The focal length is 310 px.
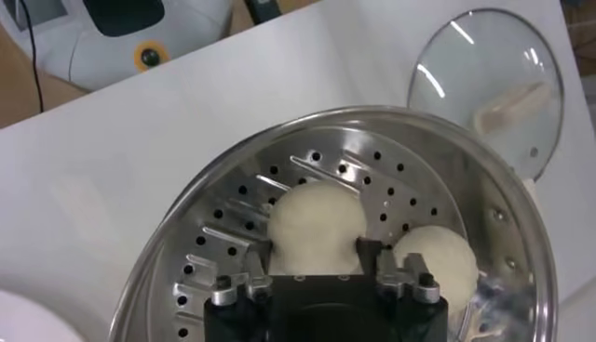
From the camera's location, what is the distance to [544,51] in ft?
1.61

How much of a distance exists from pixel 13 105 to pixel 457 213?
131.9 cm

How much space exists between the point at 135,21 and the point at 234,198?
0.78m

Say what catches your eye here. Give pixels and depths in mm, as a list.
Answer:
- round cream-white dough bun (317, 225): 230 mm

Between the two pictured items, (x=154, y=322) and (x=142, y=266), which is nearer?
(x=142, y=266)

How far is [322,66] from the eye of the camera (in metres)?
0.40

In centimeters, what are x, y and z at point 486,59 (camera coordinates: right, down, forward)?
(28.0, -17.5, 46.3)

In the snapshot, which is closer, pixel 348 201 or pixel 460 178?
pixel 348 201

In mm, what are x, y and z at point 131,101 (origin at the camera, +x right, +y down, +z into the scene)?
(-189, -81, 342)

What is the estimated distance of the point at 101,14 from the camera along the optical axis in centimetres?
75.8

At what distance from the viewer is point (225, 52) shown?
0.37 metres

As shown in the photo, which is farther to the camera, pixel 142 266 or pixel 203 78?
pixel 203 78

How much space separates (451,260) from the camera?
23.6cm

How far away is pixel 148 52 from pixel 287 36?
1.885 ft

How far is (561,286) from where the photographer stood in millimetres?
501

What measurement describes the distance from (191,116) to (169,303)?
0.21 metres

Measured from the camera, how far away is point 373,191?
262 mm

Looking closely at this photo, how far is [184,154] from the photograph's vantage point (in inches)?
14.12
